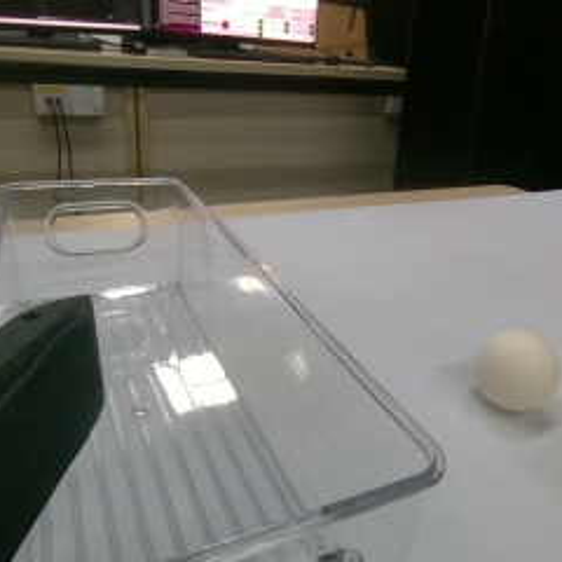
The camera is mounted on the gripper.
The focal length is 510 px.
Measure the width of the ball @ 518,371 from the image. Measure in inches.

About 1.5in across.

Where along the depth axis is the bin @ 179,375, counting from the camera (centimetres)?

Around 25.2cm.

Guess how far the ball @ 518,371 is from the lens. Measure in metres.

I'd estimate 0.231m.

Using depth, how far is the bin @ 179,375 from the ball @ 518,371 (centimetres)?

It's about 16.1cm.

